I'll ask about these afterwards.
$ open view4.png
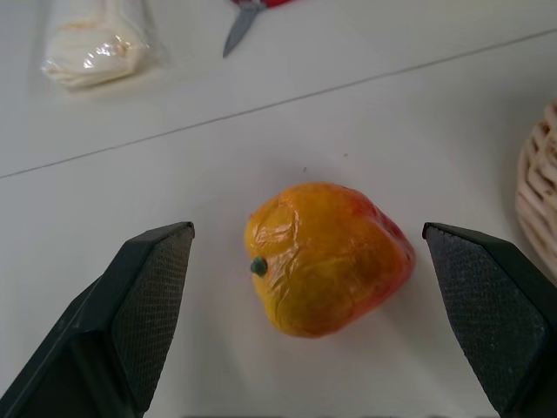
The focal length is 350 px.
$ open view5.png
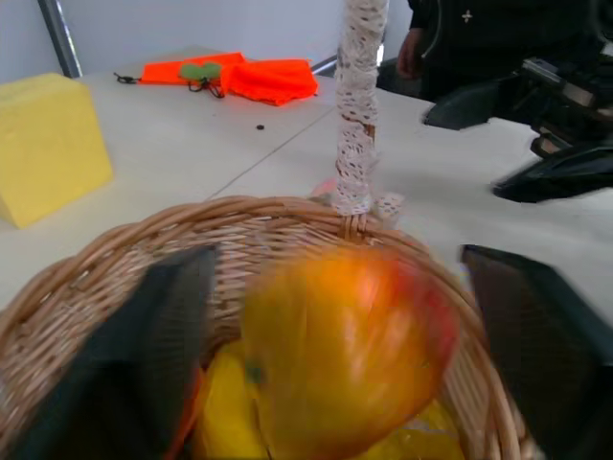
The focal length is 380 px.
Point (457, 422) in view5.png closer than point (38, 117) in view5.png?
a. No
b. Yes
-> b
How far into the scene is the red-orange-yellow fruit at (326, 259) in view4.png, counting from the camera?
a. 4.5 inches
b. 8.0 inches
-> a
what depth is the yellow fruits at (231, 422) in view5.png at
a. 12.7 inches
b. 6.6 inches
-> b
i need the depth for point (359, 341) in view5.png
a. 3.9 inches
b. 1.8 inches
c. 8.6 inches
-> a
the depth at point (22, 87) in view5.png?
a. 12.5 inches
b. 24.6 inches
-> a
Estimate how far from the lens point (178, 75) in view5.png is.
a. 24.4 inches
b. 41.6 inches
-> a
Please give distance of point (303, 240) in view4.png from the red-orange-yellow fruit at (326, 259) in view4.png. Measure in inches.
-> 0.4 inches.
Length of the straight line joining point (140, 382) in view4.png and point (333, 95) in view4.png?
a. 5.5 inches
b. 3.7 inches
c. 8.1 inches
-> c
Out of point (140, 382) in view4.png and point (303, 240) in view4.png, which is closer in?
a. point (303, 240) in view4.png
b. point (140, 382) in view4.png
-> b
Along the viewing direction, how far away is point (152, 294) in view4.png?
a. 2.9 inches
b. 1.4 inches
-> a
